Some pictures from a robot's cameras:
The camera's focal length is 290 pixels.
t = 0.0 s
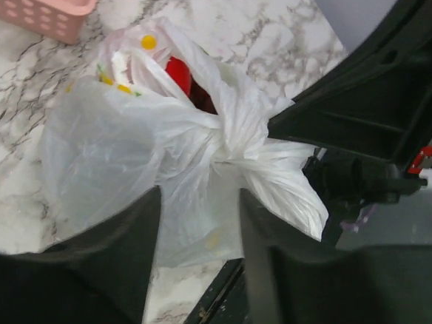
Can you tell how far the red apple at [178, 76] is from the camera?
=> Roughly 0.222 m.
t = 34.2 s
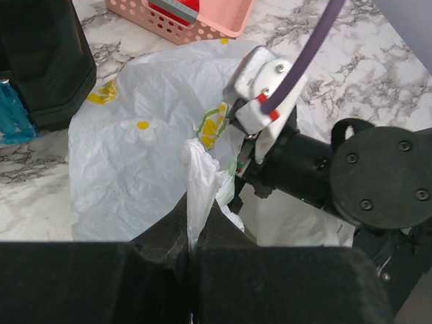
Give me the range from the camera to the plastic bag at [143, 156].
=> Roughly 0.253 m.
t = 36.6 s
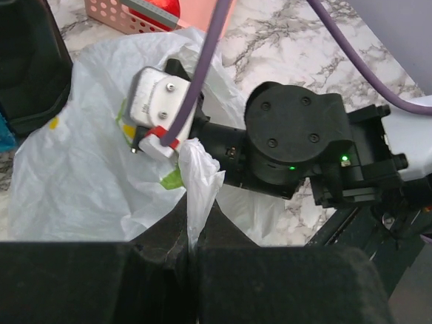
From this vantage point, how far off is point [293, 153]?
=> Roughly 0.185 m.
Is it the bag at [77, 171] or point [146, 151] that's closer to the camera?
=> Point [146, 151].
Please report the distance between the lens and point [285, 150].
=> Roughly 0.186 m.
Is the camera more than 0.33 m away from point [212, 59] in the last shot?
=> No.
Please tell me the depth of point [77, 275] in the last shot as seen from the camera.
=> Roughly 0.032 m.
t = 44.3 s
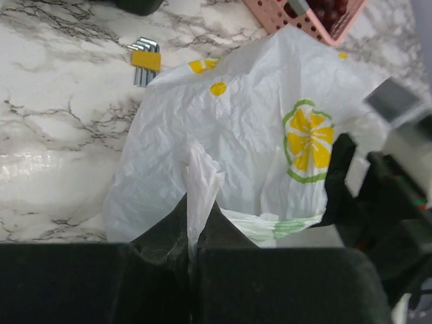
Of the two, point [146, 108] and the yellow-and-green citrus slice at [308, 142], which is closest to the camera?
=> The yellow-and-green citrus slice at [308, 142].
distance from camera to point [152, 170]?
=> Roughly 0.234 m.
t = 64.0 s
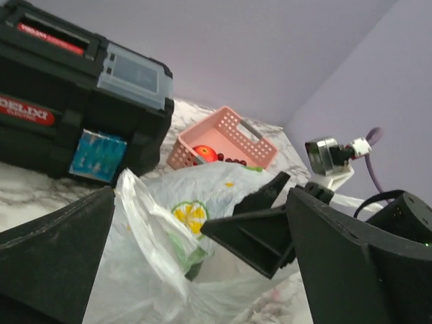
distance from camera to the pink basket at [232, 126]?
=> Roughly 0.879 m.
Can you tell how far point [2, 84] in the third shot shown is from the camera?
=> Roughly 0.216 m.
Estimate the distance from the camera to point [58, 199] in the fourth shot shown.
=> Roughly 0.276 m.
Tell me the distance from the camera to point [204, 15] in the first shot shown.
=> Roughly 0.433 m.
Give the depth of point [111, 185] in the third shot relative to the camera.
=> Roughly 0.241 m.
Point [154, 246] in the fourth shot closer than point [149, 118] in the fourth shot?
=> Yes.
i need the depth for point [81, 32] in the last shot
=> Roughly 0.475 m.
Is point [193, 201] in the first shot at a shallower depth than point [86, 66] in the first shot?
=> Yes.
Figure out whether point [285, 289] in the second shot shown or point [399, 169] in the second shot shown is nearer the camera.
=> Point [285, 289] in the second shot shown.
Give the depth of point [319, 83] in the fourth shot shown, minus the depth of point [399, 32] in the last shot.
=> -0.640 m.
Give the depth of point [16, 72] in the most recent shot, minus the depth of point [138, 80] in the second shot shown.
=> 0.085 m.
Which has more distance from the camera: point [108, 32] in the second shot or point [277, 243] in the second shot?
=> Point [108, 32] in the second shot.
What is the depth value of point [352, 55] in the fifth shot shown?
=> Roughly 1.007 m.
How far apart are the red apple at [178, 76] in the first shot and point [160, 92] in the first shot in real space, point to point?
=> Roughly 0.020 m.
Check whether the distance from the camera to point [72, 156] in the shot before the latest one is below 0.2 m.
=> No.
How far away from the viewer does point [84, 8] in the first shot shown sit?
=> Roughly 0.257 m.
